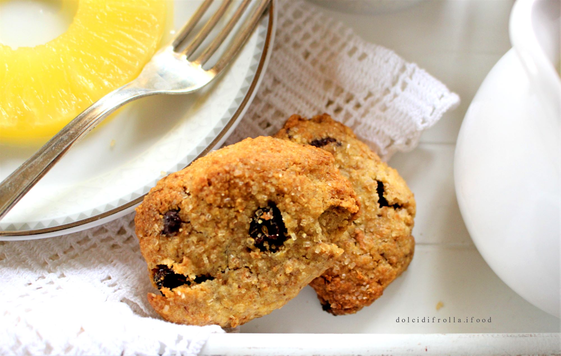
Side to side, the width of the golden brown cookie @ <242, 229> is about 2 in.
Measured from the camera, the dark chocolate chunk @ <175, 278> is 8 in away.
